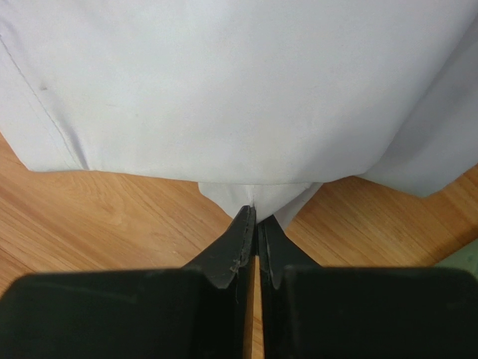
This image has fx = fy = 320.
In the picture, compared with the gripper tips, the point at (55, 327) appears lower.
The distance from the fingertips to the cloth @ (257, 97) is 0.053 metres.
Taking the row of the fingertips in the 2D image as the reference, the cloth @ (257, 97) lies above it.
